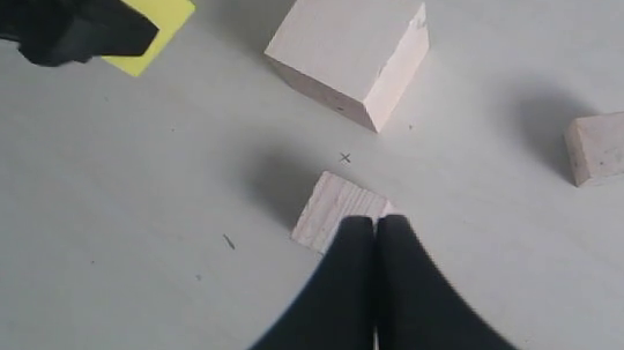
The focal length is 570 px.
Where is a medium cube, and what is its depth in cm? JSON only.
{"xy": [338, 198], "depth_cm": 37.4}
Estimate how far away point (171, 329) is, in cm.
41.4
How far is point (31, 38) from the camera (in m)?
0.281
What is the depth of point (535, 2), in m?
0.449
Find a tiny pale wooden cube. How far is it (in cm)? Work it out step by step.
Pixel: (607, 148)
Edges: (599, 115), (615, 179)
Span in the image = sqrt((615 - 599)**2 + (179 - 115)**2) = 66 px
True span ~ 4.2 cm
Distance = focal length * true span / span in the image = 570 * 4.2 / 66 = 36.3 cm
